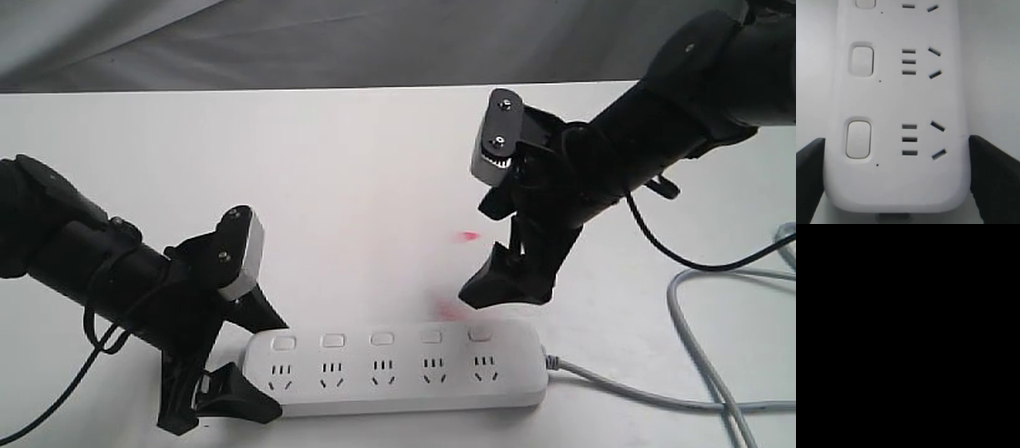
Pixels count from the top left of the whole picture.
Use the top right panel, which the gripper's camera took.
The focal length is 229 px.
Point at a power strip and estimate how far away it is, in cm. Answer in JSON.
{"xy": [896, 177], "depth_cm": 9.7}
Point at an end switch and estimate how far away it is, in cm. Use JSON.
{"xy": [859, 138], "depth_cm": 10.1}
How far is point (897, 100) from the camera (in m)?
0.106
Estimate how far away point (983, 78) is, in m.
0.152
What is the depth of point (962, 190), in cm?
9.8
